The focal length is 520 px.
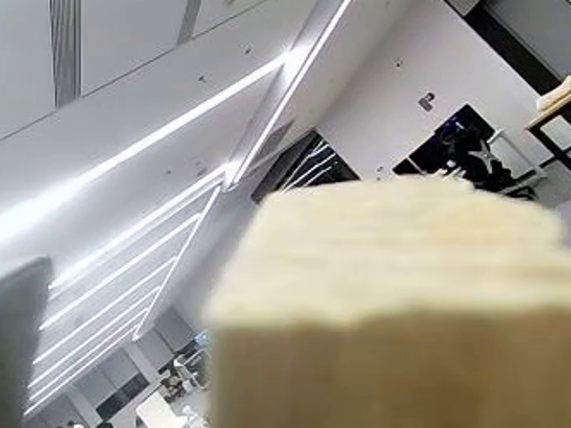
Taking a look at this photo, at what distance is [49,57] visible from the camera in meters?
2.340

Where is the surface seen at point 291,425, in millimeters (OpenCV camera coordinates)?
(1, 22, 56)

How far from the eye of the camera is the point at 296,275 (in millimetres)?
62

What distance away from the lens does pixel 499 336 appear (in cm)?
5.3

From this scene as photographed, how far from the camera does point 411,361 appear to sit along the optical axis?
5.4cm

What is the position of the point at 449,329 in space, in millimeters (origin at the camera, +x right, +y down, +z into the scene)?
(16, 11, 53)

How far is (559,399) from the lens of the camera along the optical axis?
0.175ft

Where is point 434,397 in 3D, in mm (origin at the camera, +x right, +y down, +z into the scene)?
(15, 18, 55)

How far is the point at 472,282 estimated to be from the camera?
57 mm

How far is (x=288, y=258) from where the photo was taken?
67mm

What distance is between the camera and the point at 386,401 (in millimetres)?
55

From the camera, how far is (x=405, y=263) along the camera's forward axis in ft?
0.209
